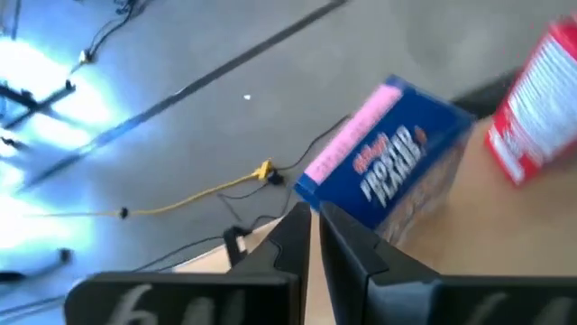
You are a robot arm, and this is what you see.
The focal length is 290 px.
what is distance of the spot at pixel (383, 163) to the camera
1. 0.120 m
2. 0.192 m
1
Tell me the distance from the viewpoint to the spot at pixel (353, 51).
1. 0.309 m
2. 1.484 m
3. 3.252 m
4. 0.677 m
2
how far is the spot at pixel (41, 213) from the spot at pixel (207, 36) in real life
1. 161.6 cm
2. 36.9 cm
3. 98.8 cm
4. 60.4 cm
1
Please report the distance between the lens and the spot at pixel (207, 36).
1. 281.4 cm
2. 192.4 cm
2
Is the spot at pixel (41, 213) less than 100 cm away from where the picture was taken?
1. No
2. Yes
1
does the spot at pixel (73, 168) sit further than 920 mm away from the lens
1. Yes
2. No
1
